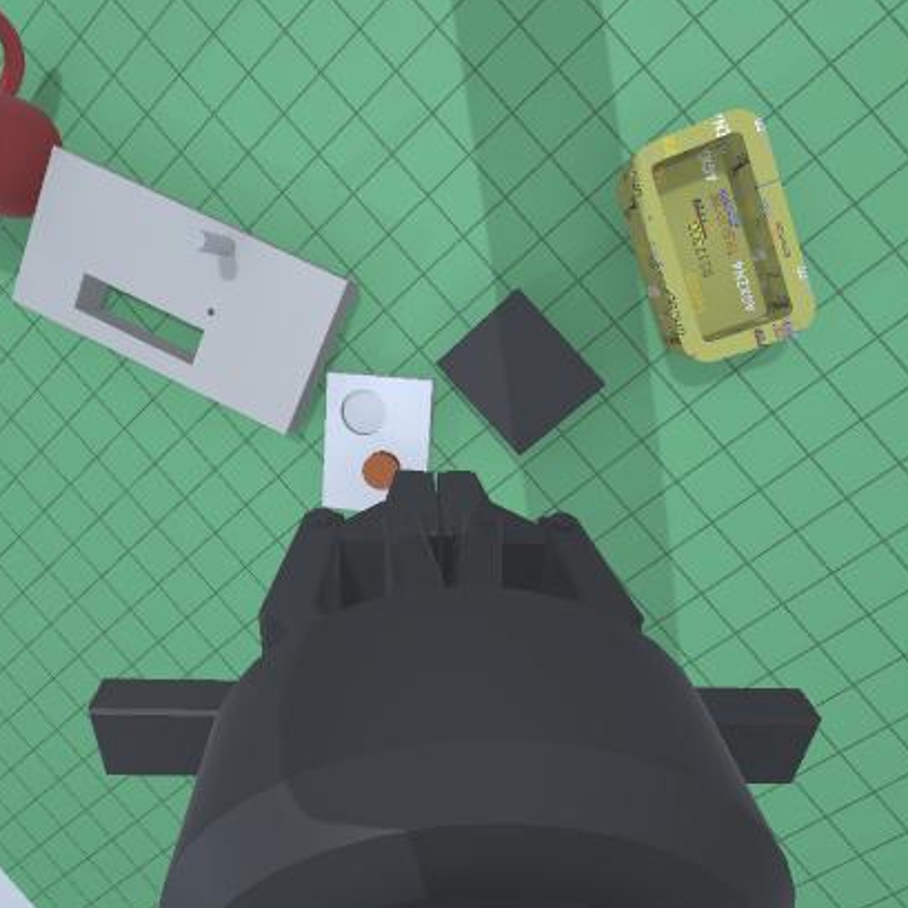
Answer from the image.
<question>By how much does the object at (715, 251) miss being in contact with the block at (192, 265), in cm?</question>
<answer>14 centimetres.</answer>
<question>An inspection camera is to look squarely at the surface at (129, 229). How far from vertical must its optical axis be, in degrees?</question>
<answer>0 deg.</answer>
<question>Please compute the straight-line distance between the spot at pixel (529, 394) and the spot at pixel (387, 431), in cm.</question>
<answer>8 centimetres.</answer>
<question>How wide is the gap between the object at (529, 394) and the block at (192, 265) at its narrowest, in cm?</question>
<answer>6 centimetres.</answer>
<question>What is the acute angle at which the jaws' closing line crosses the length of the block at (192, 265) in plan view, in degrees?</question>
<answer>23 deg.</answer>
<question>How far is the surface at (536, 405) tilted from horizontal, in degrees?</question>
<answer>0 deg.</answer>
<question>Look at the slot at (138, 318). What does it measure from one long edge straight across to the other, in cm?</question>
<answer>2 centimetres.</answer>
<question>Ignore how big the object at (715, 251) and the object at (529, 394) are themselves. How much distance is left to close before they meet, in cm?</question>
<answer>4 centimetres.</answer>
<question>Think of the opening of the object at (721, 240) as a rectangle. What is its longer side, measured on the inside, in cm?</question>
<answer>8 centimetres.</answer>
